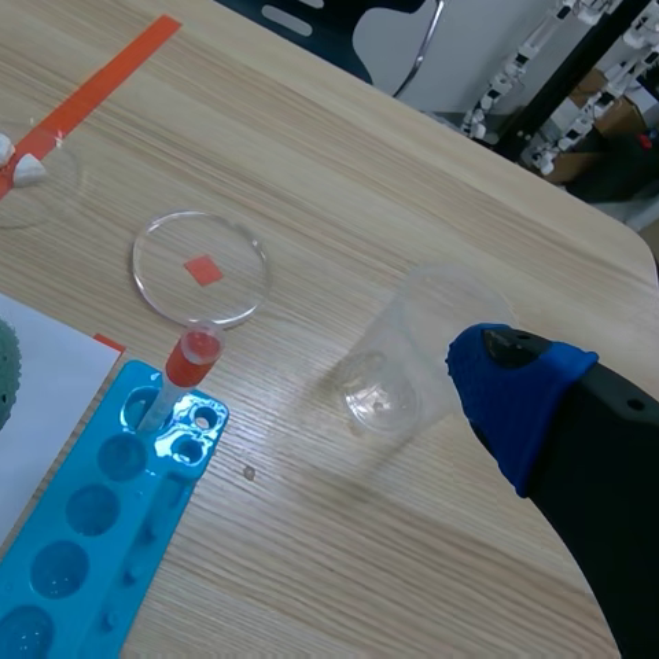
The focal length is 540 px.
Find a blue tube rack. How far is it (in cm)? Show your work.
Pixel: (100, 534)
Edges: (37, 502), (154, 575)
Size in the image = √((154 - 37)² + (575 - 502)²) = 138 px
Actual size ≈ 5.4 cm
Depth = focal length · actual size / size in the image = 540 · 5.4 / 138 = 21.1 cm
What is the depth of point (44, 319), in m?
0.291
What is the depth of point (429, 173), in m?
0.464
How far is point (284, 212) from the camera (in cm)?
38.7
